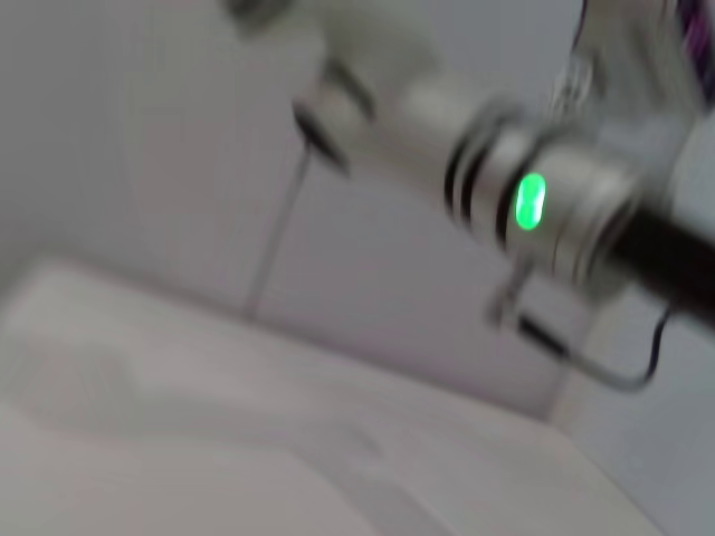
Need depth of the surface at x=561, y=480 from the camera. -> About 64.9 centimetres
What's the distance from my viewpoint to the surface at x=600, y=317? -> About 76.5 centimetres
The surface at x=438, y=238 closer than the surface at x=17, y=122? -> No
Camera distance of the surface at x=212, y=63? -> About 59.4 centimetres
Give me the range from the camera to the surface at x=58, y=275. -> About 59.9 centimetres
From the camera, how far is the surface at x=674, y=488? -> About 62.7 centimetres
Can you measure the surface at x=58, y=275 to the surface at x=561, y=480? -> About 49.8 centimetres
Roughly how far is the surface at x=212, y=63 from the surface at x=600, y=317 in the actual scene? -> About 49.2 centimetres
